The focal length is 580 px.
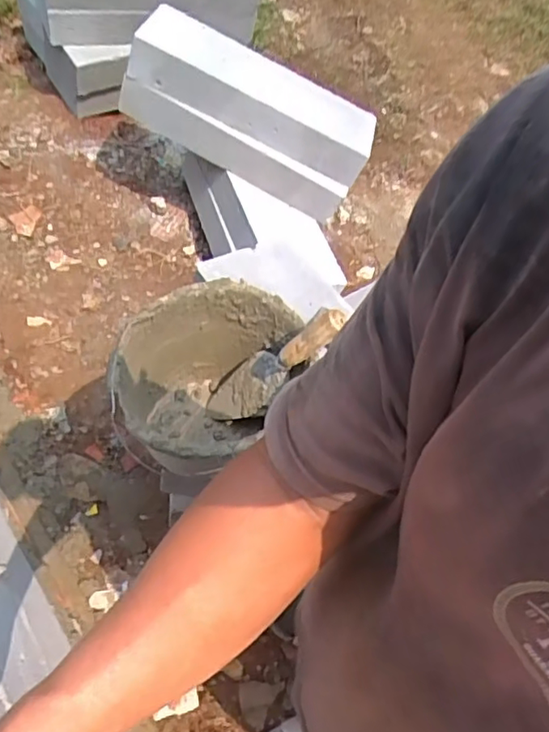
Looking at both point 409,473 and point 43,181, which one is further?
point 43,181

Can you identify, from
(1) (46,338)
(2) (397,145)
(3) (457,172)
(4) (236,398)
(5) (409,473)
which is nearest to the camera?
(3) (457,172)

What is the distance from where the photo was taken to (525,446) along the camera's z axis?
8.20 inches

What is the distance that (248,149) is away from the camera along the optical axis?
138.7 centimetres

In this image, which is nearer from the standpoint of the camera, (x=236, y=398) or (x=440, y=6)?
(x=236, y=398)

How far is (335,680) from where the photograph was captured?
452 mm

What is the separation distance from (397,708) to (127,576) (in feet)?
3.06

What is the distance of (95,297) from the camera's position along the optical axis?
60.12 inches

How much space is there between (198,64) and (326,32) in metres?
1.30

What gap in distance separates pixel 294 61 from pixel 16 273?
1.30 metres

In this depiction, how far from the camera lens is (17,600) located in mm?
784

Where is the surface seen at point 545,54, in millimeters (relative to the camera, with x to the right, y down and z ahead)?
(1082, -1243, 2299)

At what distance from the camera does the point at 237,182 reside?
142.5cm

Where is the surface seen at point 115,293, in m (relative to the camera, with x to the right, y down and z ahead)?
(-0.424, -0.193, 1.536)

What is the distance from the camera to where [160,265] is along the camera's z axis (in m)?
1.59

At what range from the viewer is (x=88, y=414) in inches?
53.36

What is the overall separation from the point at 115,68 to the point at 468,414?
1835 millimetres

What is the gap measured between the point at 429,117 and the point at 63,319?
1.45m

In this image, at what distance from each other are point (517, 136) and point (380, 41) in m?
2.37

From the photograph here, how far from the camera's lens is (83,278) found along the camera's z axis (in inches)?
60.87

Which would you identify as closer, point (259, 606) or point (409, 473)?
point (409, 473)

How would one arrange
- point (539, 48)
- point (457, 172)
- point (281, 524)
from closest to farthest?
point (457, 172)
point (281, 524)
point (539, 48)

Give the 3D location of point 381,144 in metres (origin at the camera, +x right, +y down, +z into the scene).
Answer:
(0.355, -0.733, 1.906)
